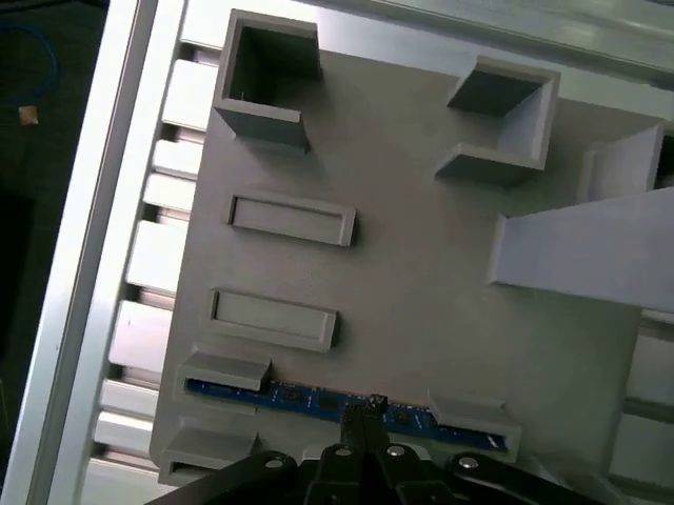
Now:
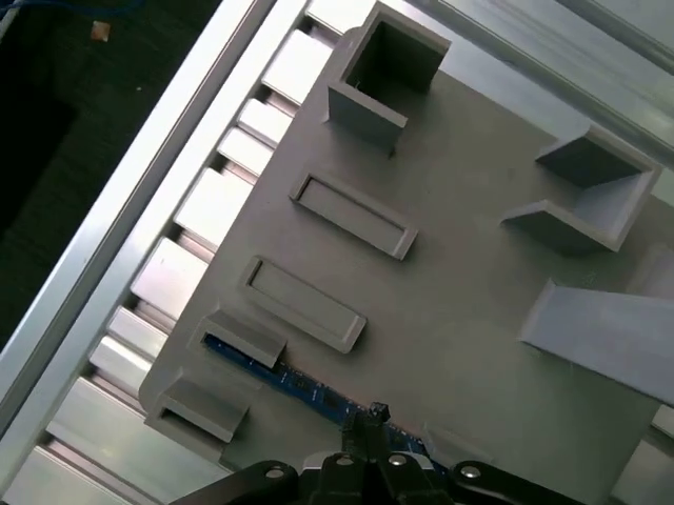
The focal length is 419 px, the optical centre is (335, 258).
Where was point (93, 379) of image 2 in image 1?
[105, 456]
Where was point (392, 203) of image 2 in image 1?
[324, 194]
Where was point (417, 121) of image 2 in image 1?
[319, 108]
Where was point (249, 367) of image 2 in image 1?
[237, 397]
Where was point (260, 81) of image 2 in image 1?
[161, 121]
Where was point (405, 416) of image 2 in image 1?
[407, 393]
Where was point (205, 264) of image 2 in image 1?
[170, 312]
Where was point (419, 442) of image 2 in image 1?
[427, 411]
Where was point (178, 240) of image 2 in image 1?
[139, 298]
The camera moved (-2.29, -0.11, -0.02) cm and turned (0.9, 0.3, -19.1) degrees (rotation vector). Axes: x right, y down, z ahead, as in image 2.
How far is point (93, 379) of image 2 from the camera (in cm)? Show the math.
In image 1: (105, 456)
Lens distortion: small
Without the rotation = (105, 456) rotated by (-0.9, -0.3, 19.1) degrees = (47, 377)
Parallax in x = 47 - 93 = -46 px
Pixels from centre = 47 - 335 = -288 px
Depth = (focal length * move right - pixels from centre * move ahead) / parallax = (419 * (-2.29) - (-288) * (-0.02)) / (-46) = (-959.51 - 5.76) / (-46) = -965.27 / (-46) = 21.0 cm
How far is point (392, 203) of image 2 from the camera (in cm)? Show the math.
In image 1: (324, 194)
Lens distortion: small
Without the rotation = (324, 194) rotated by (-0.9, -0.3, 19.1) degrees = (342, 200)
Parallax in x = 342 - 392 = -50 px
Pixels from centre = 342 - 335 = 7 px
Depth = (focal length * move right - pixels from centre * move ahead) / parallax = (419 * (-2.29) - 7 * (-0.02)) / (-50) = (-959.51 - (-0.14)) / (-50) = -959.37 / (-50) = 19.2 cm
